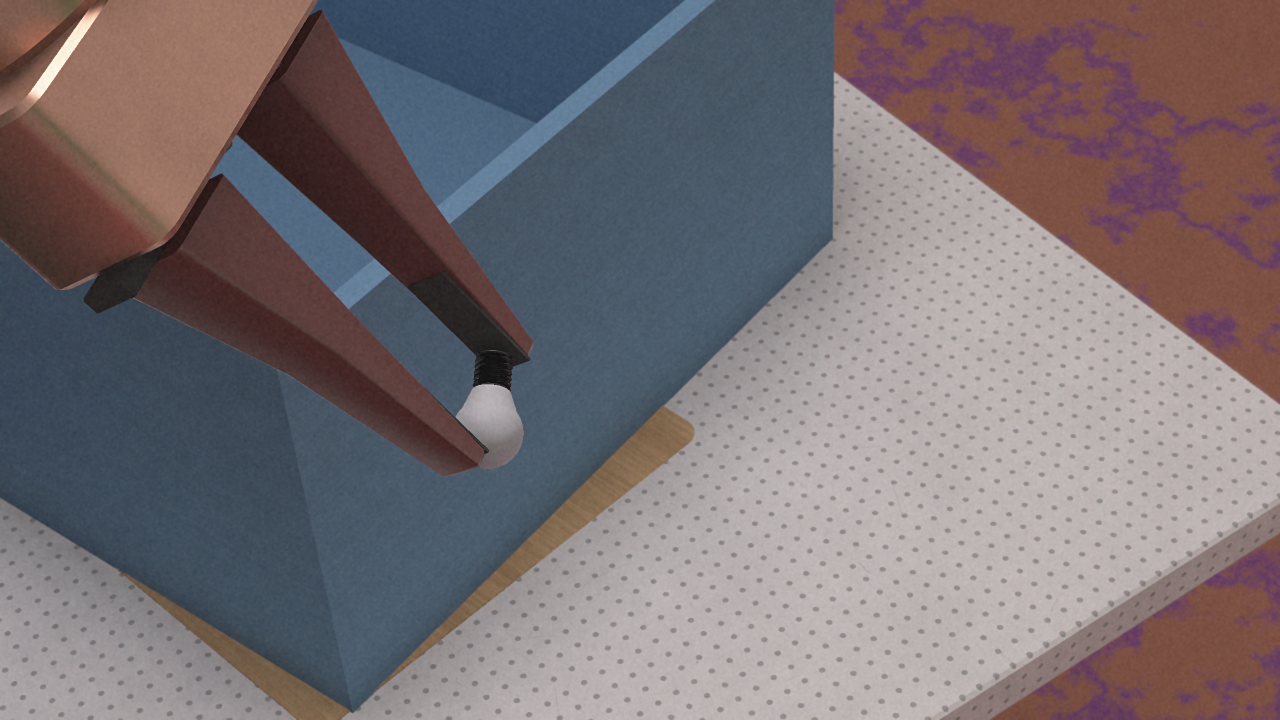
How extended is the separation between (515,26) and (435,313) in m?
0.648

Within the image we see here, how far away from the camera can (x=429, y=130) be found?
1374mm

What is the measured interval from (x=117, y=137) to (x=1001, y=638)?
0.603 metres

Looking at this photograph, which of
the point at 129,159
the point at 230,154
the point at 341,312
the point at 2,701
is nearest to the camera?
the point at 129,159

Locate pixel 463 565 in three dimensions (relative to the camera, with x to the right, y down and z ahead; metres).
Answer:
(-0.083, 0.097, 1.096)

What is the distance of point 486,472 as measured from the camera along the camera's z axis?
3.541ft

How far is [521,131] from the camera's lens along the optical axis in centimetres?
136.9

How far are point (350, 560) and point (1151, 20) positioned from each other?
2064mm

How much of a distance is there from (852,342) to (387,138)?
0.579 meters

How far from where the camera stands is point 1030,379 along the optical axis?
3.941 ft

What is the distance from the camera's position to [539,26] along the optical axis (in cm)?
131.9

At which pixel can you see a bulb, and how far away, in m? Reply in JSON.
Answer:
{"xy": [493, 409], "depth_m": 0.694}

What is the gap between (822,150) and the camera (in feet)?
4.054

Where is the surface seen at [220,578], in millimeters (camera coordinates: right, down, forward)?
(-193, 101, 1068)

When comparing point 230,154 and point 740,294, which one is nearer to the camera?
point 740,294

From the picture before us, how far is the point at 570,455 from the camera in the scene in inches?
44.86

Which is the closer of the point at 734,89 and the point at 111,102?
the point at 111,102

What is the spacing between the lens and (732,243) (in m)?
1.192
